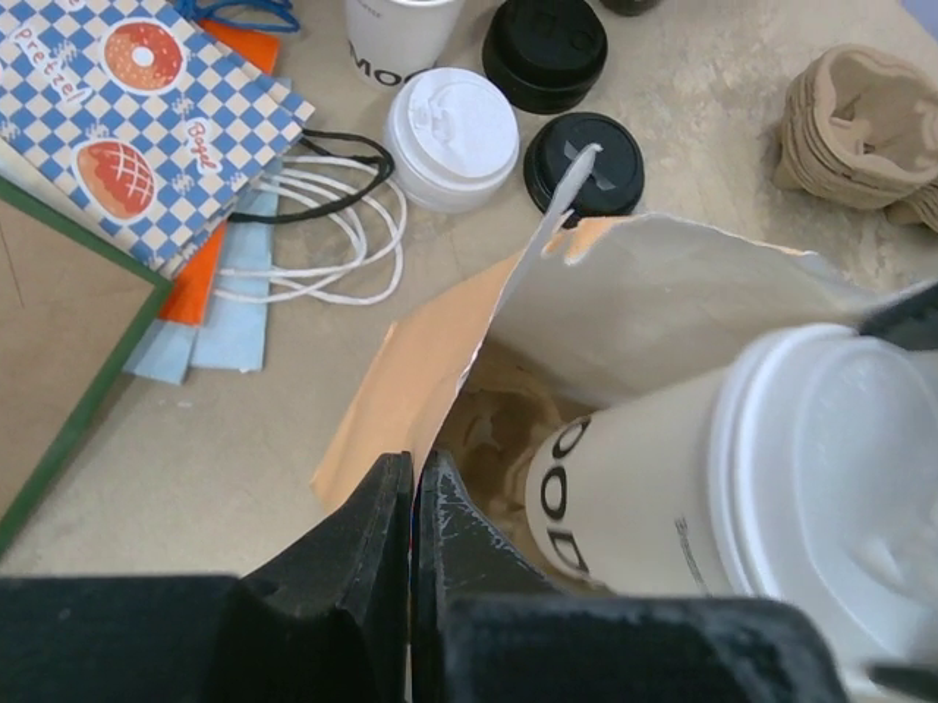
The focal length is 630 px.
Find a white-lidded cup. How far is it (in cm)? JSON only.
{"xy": [400, 30], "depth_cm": 37.9}
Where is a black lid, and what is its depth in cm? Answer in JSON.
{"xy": [547, 50], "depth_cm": 44.4}
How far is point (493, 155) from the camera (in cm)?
41.6
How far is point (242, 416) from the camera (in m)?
0.40
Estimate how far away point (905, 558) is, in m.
0.14
